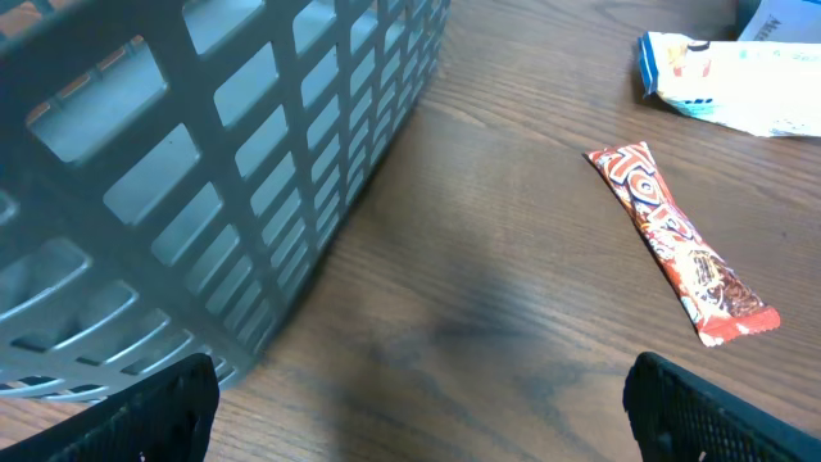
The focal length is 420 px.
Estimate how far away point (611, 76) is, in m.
0.43
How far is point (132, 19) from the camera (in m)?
0.08
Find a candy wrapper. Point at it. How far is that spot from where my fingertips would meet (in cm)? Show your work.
Where the fingertips would meet: at (409, 379), depth ≈ 9.5 cm
Candy wrapper: at (727, 312), depth ≈ 27.6 cm
Forward = object depth − fingertip depth = 27.6 − 9.5 = 18.1 cm
Right of the fingertips ≈ 21.1 cm
Down from the fingertips ≈ 2.1 cm
Straight-line distance = √(forward² + right² + down²) = √(18.1² + 21.1² + 2.1²) = 27.9 cm
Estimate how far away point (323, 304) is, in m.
0.28
